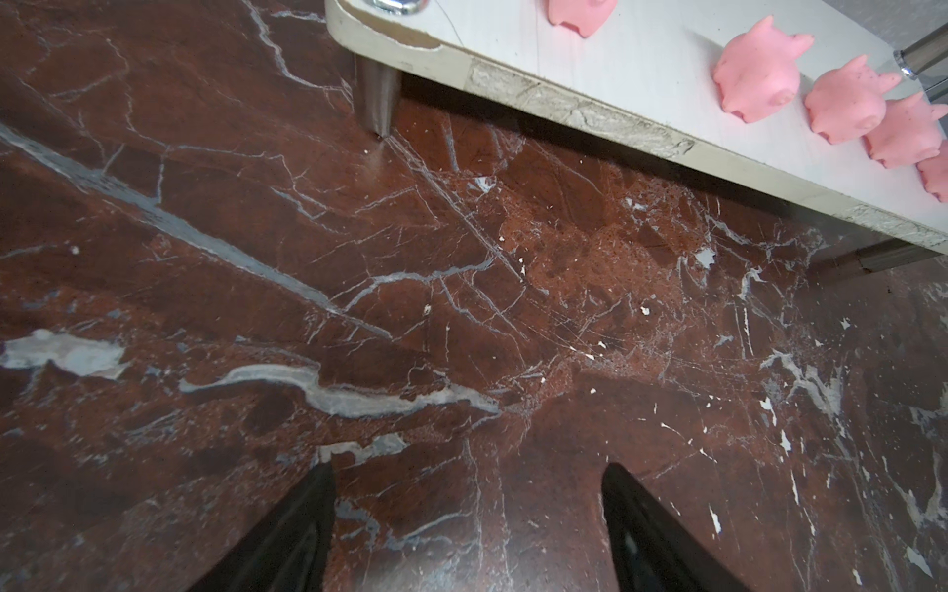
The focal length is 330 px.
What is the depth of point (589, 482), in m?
0.165
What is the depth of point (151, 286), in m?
0.127
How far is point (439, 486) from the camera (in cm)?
14.2
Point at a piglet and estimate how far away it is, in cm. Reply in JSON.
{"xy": [755, 75], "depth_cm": 16.2}
